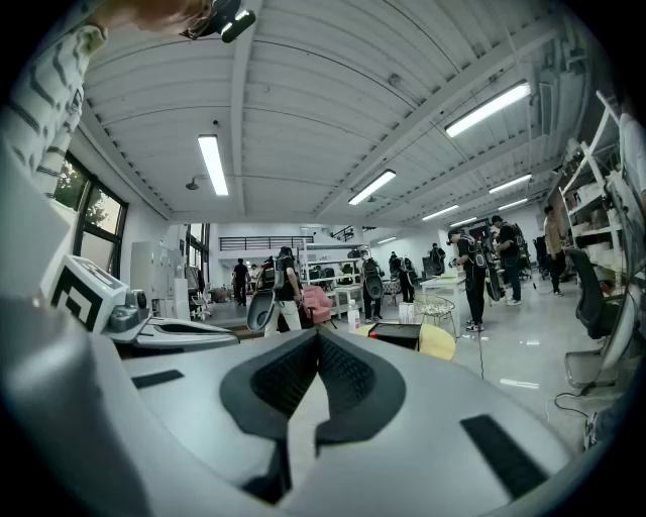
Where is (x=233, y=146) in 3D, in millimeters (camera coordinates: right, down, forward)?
(-1069, -1320, 1463)

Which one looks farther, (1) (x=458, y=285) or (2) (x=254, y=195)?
(2) (x=254, y=195)

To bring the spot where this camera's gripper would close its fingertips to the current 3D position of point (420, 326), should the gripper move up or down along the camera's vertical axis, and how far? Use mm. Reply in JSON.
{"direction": "down", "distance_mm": 299}

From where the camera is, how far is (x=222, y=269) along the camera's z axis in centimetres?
487.1

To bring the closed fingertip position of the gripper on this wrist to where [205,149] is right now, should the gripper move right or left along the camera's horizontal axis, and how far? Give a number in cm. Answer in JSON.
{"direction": "left", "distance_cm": 126.3}

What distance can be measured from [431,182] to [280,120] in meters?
3.41

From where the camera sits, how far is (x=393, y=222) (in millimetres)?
4901

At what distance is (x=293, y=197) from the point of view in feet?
11.06

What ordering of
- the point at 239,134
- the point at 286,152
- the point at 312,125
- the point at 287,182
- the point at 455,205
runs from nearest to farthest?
the point at 239,134 < the point at 312,125 < the point at 286,152 < the point at 287,182 < the point at 455,205

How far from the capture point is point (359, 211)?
4509mm

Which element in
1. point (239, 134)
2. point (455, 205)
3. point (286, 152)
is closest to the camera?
point (239, 134)

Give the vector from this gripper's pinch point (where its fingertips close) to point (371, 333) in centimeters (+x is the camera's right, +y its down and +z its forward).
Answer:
(22.9, 29.4, 51.0)

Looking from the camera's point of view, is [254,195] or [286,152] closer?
[286,152]

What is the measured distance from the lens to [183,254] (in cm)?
356.5

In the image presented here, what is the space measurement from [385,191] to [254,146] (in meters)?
3.00

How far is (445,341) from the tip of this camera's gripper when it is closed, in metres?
0.81

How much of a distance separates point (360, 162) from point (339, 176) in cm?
52.6

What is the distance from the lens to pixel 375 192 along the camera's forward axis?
3.46 m

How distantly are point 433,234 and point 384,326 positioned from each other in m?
4.98

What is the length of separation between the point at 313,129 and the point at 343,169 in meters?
1.03

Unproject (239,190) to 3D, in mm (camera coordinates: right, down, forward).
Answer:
(-1494, -1191, 2455)

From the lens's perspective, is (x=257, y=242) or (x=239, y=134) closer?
(x=239, y=134)

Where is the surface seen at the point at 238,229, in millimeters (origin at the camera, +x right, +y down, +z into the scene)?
(-2784, -873, 4699)

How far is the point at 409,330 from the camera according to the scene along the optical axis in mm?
631

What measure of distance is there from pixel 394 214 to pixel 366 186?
256.9cm

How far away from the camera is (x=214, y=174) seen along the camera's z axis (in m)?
1.64

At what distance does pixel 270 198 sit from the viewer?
3.27 m
